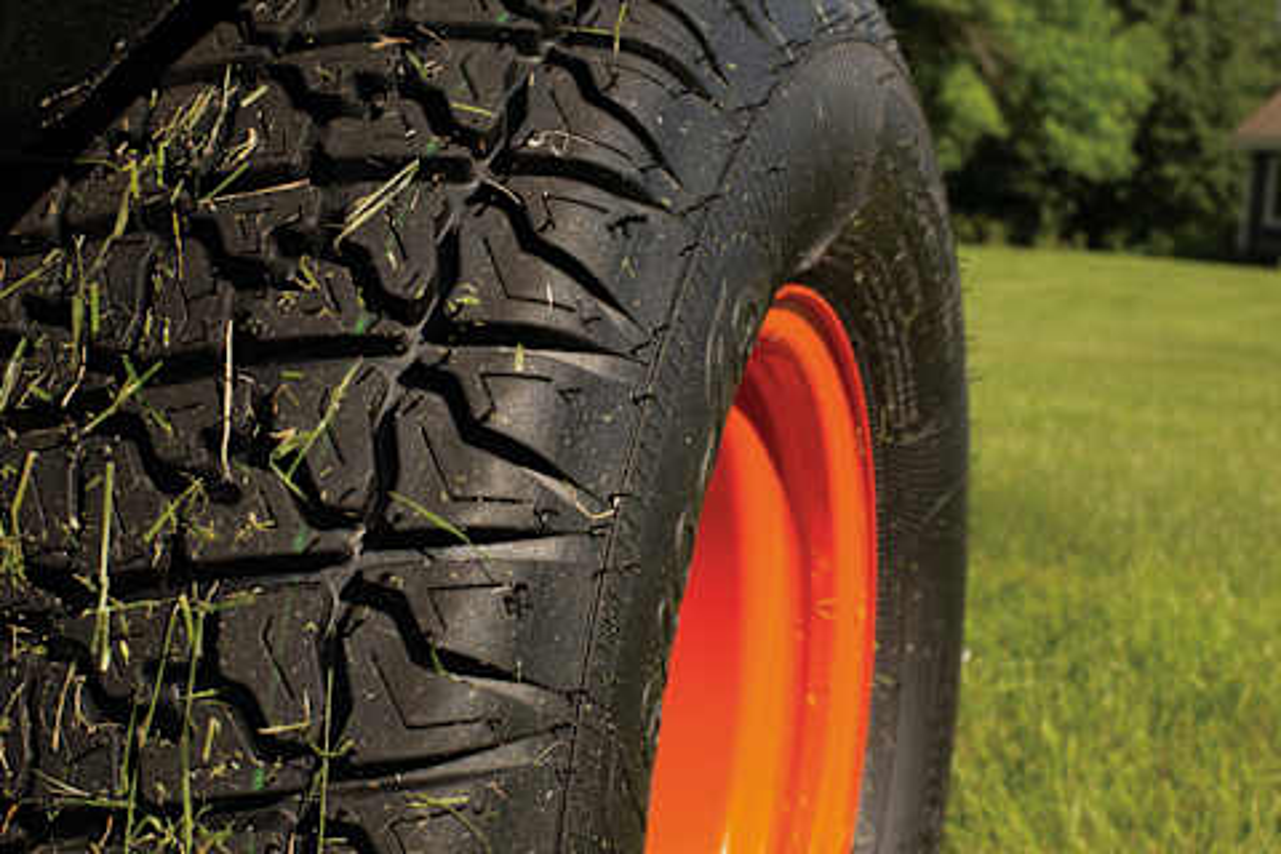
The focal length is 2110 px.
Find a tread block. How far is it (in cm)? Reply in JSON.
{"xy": [500, 604], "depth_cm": 57.8}
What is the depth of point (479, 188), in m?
0.611
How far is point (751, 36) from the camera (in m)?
0.699
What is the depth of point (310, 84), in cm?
62.9
